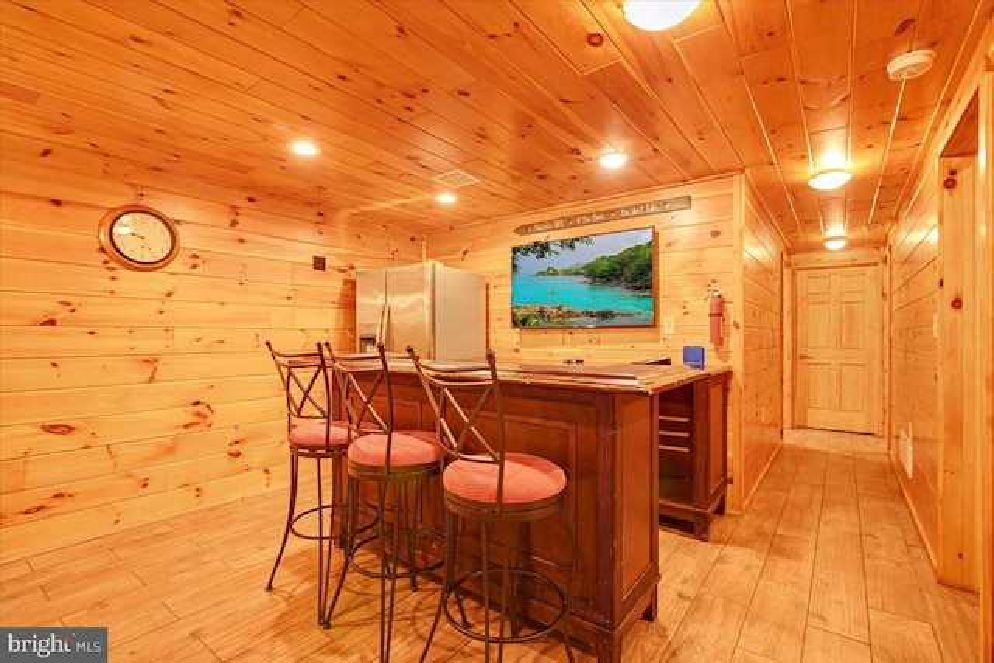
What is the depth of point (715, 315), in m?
3.166
